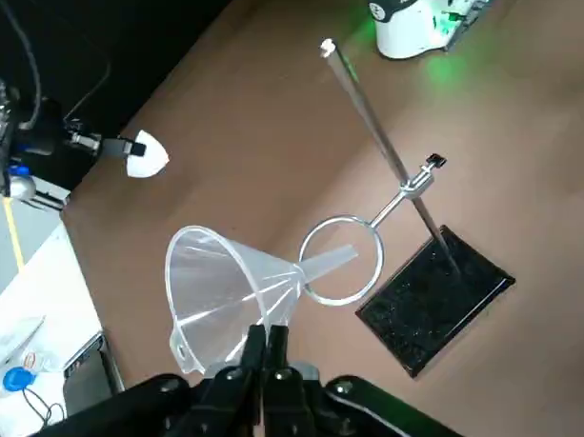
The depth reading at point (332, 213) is 731 millimetres.
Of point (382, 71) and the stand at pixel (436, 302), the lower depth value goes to the stand at pixel (436, 302).
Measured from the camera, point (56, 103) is 496 millimetres away.
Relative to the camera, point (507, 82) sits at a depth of 654 millimetres.
